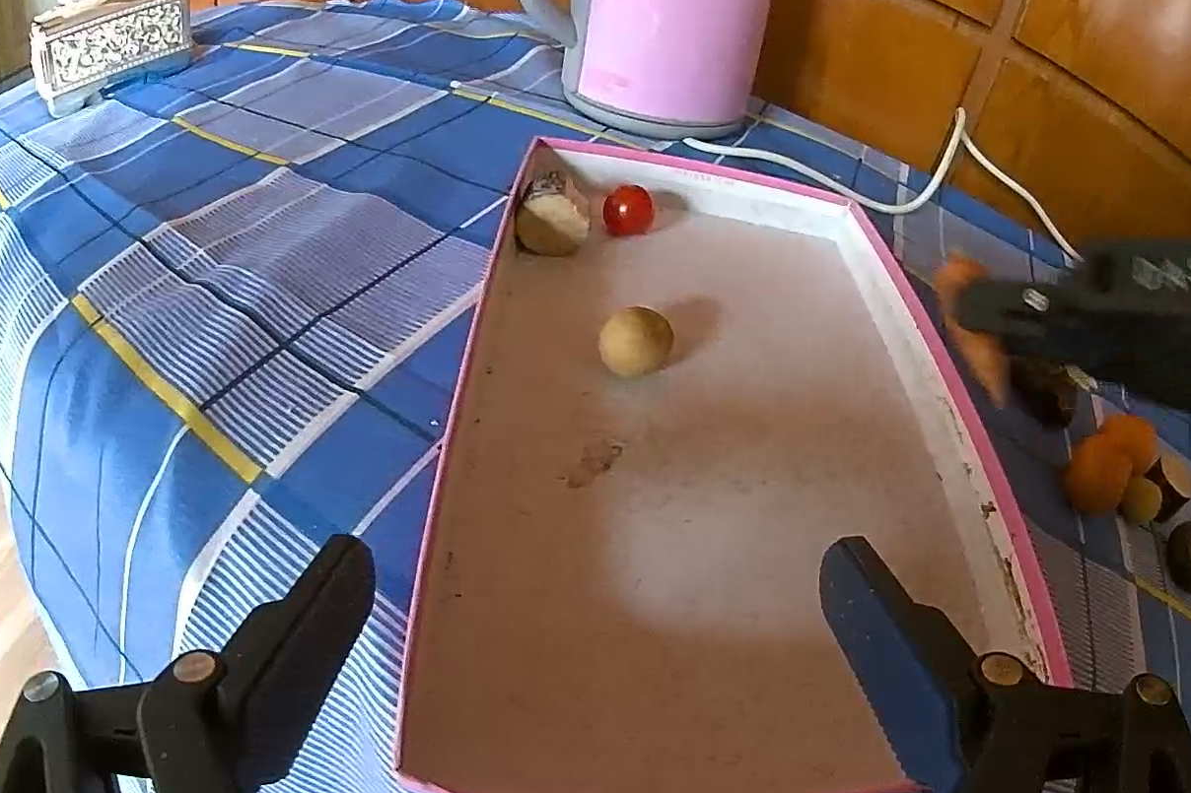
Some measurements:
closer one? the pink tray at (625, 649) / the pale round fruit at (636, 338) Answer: the pink tray
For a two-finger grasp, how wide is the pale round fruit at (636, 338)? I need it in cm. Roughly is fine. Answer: approximately 3 cm
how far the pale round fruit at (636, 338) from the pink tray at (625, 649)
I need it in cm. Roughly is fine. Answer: approximately 10 cm
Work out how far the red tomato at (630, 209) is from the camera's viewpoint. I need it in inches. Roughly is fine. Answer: approximately 11 in
